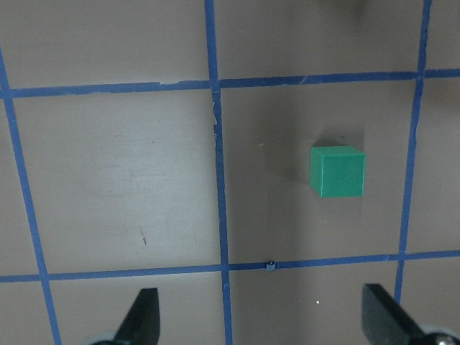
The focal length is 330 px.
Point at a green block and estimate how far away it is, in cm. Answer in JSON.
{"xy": [338, 167], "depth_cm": 37.5}
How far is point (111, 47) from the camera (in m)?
0.374
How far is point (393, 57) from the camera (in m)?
0.386
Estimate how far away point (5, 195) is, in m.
0.415
